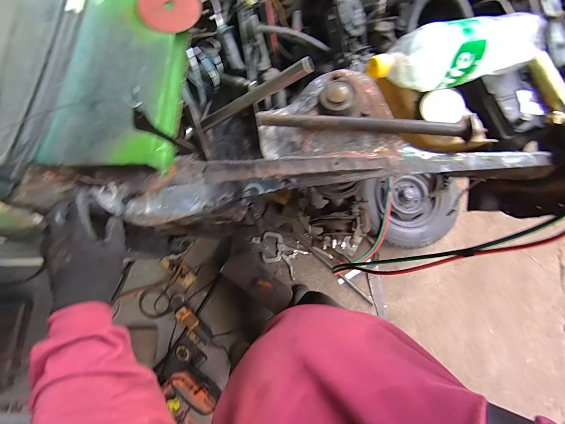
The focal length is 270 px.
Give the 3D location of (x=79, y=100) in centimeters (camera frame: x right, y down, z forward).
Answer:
(-32.0, -17.6, 43.0)

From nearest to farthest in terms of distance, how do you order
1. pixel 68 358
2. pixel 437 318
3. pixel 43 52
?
pixel 68 358
pixel 43 52
pixel 437 318

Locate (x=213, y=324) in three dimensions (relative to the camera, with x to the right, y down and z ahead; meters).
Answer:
(-0.358, 0.584, 1.414)

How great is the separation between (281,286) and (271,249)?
0.298 m

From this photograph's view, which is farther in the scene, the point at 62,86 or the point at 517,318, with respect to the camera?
the point at 517,318

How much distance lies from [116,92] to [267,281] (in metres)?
0.939

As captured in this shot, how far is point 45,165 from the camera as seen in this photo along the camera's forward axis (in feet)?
1.382

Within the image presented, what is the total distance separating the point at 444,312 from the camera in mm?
1496

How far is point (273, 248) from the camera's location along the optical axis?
1.468 metres

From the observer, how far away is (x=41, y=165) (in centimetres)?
42.1

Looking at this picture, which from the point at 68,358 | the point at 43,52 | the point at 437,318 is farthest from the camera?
the point at 437,318

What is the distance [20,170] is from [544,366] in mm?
2252

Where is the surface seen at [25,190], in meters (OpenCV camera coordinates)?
(-0.407, -0.034, 0.432)

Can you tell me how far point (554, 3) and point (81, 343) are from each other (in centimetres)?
103.1

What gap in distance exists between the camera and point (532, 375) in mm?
1422

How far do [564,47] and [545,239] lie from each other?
39.4 centimetres

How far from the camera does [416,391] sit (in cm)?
24.4

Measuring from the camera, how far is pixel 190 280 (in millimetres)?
1407

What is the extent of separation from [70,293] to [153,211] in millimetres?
222

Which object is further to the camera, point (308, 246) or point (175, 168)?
point (308, 246)

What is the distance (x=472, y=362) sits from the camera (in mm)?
1424

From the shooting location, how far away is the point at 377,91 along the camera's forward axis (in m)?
0.507
